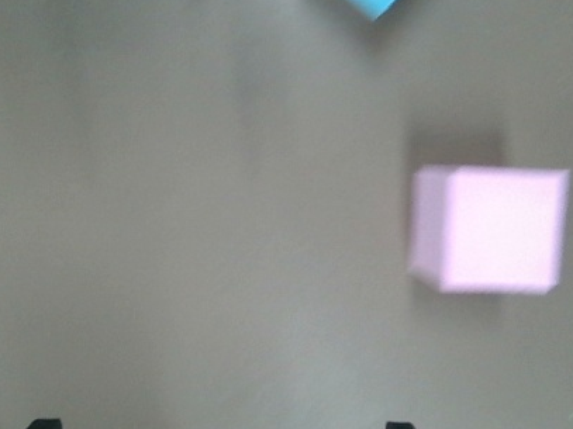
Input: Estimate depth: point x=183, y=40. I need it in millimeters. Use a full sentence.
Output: The z-distance from the camera to point x=183, y=40 is 331mm.
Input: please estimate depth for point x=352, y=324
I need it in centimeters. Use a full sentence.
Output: In camera coordinates, point x=352, y=324 has a depth of 35.3cm.
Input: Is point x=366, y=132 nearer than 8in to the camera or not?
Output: no
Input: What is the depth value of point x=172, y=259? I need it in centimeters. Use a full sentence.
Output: Looking through the camera, point x=172, y=259 is about 34.1cm away.
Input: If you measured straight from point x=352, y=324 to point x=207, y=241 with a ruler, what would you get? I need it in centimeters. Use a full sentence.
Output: The Euclidean distance from point x=352, y=324 to point x=207, y=241 measures 10.8cm.
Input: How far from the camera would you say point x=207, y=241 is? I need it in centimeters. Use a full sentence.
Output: The estimated depth of point x=207, y=241 from the camera is 34.2cm.
